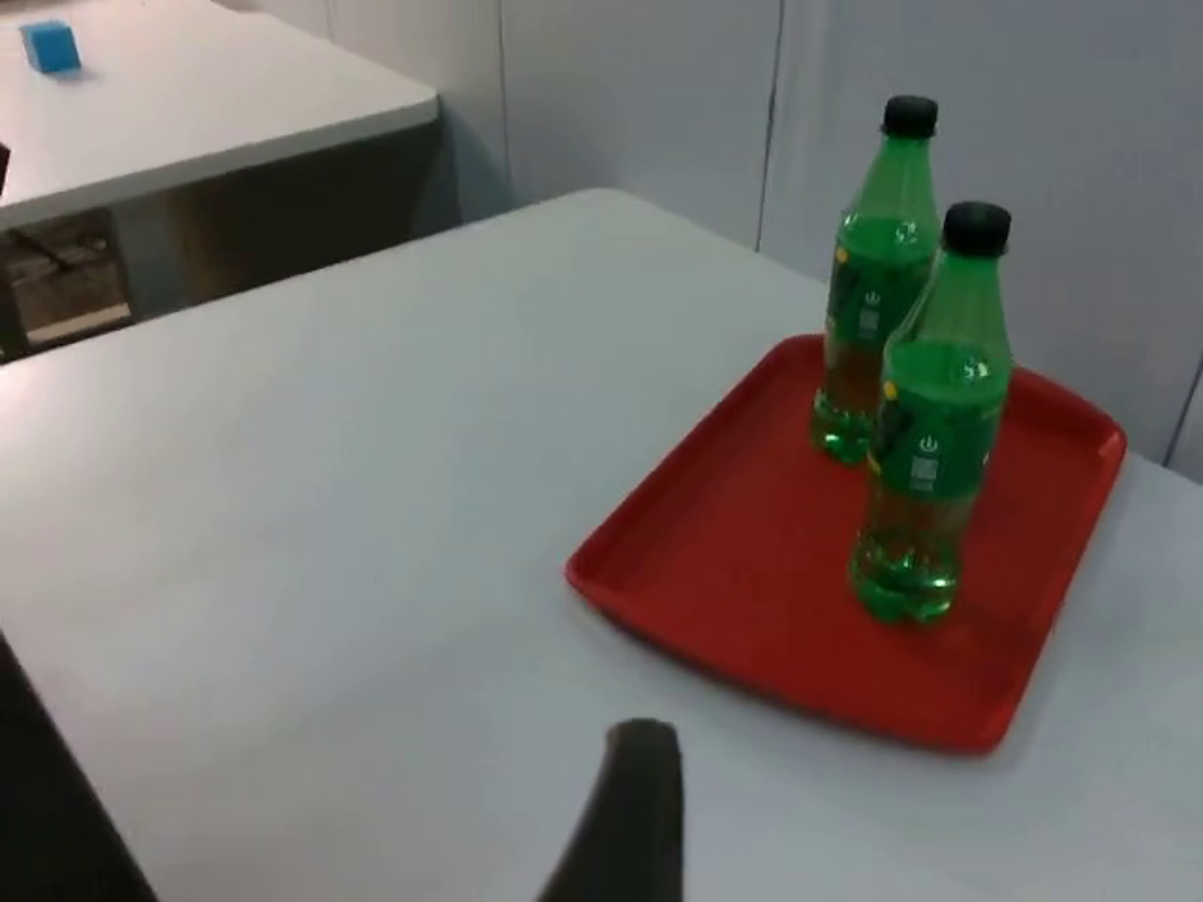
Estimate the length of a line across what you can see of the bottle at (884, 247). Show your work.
Physical size: about 24.0 cm
Opposite edges: (827, 451), (927, 99)
Apparent size = sqrt((927 - 827)^2 + (451 - 99)^2) = 366 px
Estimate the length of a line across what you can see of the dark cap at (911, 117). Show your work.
Physical size: about 2.9 cm
Opposite edges: (884, 117), (937, 117)
Apparent size = 937 - 884 = 53 px
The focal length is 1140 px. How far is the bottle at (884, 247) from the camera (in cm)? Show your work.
Depth = focal length * physical size / apparent size = 1140 * 24.0 / 366 = 74.8 cm
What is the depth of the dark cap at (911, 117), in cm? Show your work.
Depth = focal length * physical size / apparent size = 1140 * 2.9 / 53 = 62.4 cm
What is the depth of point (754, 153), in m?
1.010
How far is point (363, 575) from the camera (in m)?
0.697
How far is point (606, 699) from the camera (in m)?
0.613
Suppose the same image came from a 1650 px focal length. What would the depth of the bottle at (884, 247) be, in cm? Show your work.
Depth = focal length * physical size / apparent size = 1650 * 24.0 / 366 = 108.2 cm
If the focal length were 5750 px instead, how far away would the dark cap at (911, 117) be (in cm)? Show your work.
Depth = focal length * physical size / apparent size = 5750 * 2.9 / 53 = 314.6 cm
